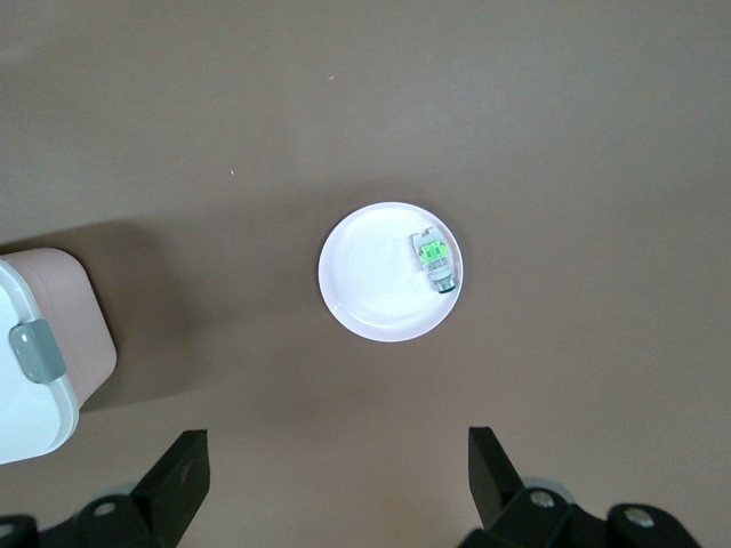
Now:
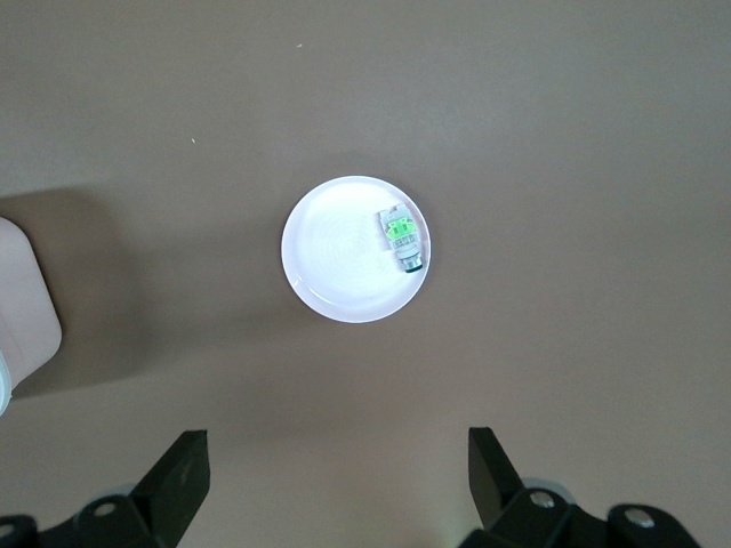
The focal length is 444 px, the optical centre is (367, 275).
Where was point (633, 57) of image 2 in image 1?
[667, 73]
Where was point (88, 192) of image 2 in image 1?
[137, 224]
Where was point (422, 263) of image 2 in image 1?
[454, 284]
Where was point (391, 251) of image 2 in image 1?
[424, 272]
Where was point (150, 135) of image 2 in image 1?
[192, 169]
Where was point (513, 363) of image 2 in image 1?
[546, 377]
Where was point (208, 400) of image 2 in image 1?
[252, 414]
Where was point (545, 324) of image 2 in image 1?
[577, 339]
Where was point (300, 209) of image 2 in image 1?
[336, 235]
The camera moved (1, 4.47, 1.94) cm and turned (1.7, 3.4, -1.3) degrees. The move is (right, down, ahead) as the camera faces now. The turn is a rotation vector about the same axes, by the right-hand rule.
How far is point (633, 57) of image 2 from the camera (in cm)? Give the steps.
In image 1: (667, 73)
Lens distortion: small
Corrected for the turn = (667, 73) rotated by (-1.7, -3.4, 1.3) degrees = (631, 102)
Parallax in y = 102 - 57 = 45 px
Pixels from centre = 102 - 275 = -173 px
Depth = (focal length * move down - pixels from centre * move ahead) / parallax = (444 * 4.47 - (-173) * 1.94) / 45 = (1984.68 - (-335.62)) / 45 = 2320.3 / 45 = 51.6 cm
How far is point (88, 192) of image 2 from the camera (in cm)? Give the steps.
In image 1: (137, 224)
Lens distortion: small
Corrected for the turn = (137, 224) rotated by (-1.7, -3.4, 1.3) degrees = (104, 230)
Parallax in y = 230 - 192 = 38 px
Pixels from centre = 230 - 275 = -45 px
Depth = (focal length * move down - pixels from centre * move ahead) / parallax = (444 * 4.47 - (-45) * 1.94) / 38 = (1984.68 - (-87.3)) / 38 = 2071.98 / 38 = 54.5 cm
